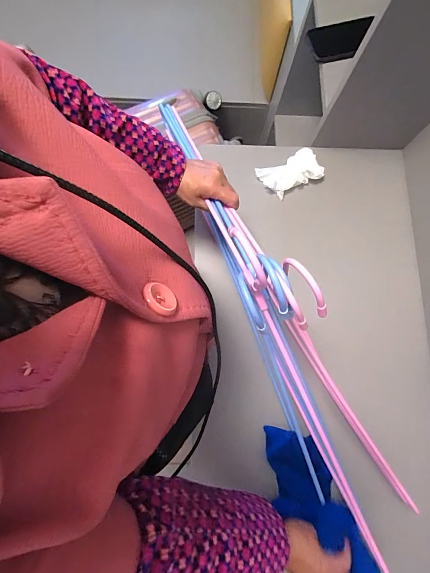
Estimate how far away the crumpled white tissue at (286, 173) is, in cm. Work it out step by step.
Edges: (262, 183), (315, 155)
Physical size: about 13.5 cm
Apparent size = sqrt((315 - 262)^2 + (183 - 155)^2) = 60 px
Focal length: about 310 px
Depth = focal length * physical size / apparent size = 310 * 13.5 / 60 = 69.8 cm
